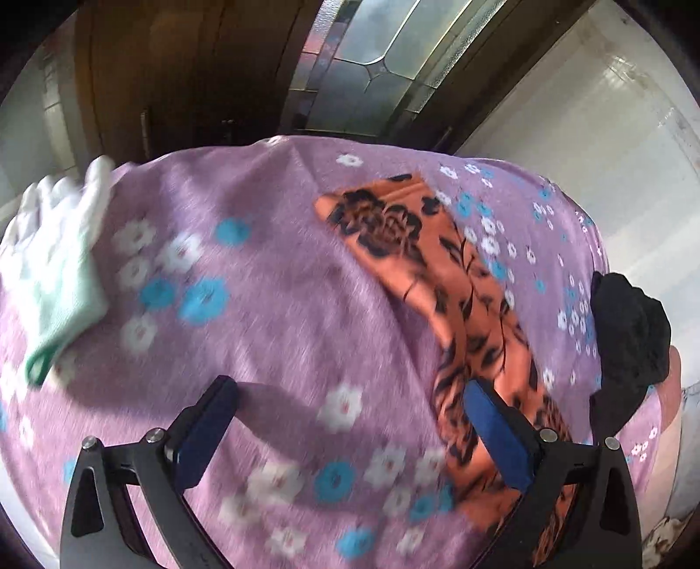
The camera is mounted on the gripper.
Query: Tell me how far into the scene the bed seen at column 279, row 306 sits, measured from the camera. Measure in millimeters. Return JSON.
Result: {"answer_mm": 130}
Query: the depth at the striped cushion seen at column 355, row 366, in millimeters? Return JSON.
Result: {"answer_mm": null}
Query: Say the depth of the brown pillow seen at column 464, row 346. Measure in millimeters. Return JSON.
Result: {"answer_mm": null}
